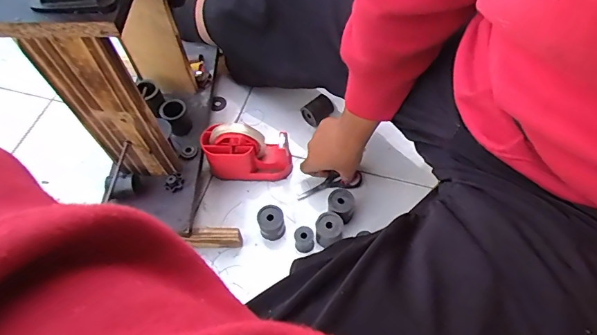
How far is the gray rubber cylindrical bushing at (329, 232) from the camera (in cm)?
68.4
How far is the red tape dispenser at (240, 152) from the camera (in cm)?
73.3
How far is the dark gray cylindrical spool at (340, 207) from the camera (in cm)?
70.3
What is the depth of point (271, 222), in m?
0.669
